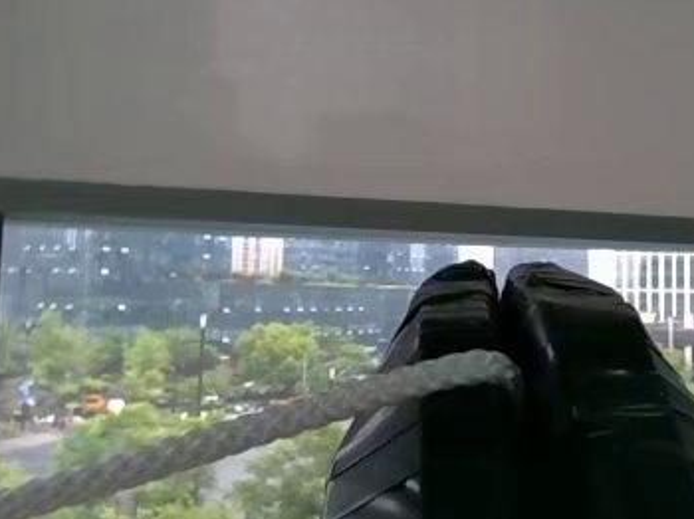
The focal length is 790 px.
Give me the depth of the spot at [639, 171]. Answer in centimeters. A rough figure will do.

Approx. 79 cm.

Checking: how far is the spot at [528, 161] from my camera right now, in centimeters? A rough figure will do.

Approx. 77 cm.

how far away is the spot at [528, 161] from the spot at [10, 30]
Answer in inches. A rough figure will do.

Approx. 19 in.

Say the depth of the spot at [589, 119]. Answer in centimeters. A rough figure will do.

Approx. 78 cm.

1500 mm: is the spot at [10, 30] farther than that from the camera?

No.

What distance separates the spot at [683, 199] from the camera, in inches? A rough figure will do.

Approx. 31 in.

